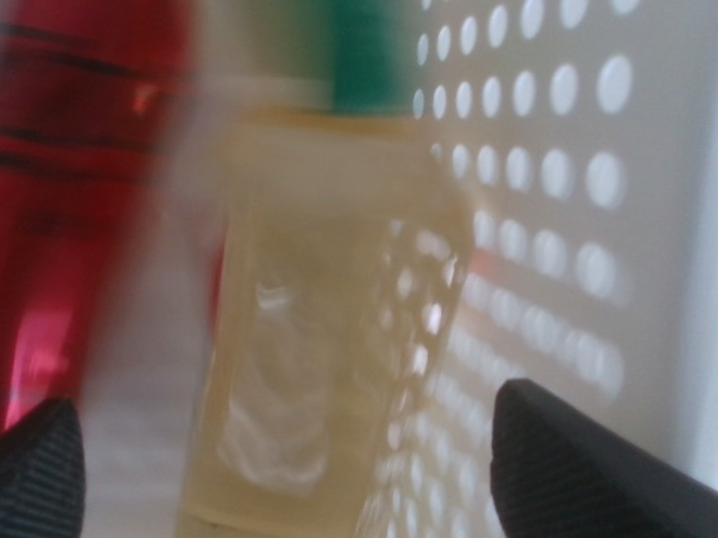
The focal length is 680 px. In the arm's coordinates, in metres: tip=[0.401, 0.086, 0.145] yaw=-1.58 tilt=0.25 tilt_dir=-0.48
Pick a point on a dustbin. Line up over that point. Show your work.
Dustbin: pixel (539, 165)
Where the gripper would land: (247, 321)
Gap right in the image: about 0.096 m
Gap up in the image: about 0.048 m
Image right, in the arm's axes = (cos(yaw), sin(yaw)) = (cos(-1.58), sin(-1.58)) = (-0.009, -1.000)
Image up, in the arm's axes = (-sin(yaw), cos(yaw)) = (1.000, -0.009)
Move = gap right * image right + gap up * image up = 0.096 * (-0.009, -1.000) + 0.048 * (1.000, -0.009) = (0.047, -0.096) m
New position = tip + move = (0.401, 0.086) + (0.047, -0.096) = (0.448, -0.010) m
Distance to move = sqrt(0.047^2 + (-0.096)^2) = 0.107 m
Already lined up (within 0.02 m)? 0.107 >= 0.02, so no
